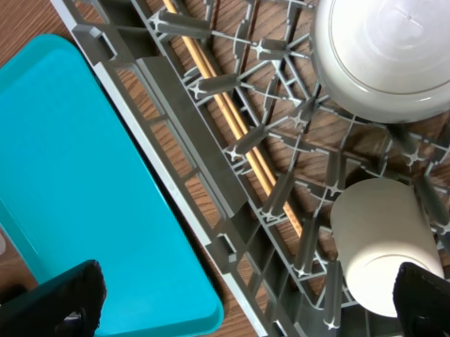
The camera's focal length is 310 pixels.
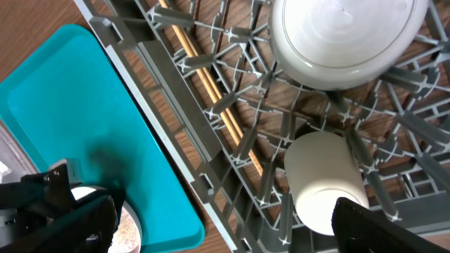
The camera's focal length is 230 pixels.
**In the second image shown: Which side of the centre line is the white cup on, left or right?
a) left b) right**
b) right

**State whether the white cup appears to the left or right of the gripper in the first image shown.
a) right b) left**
a) right

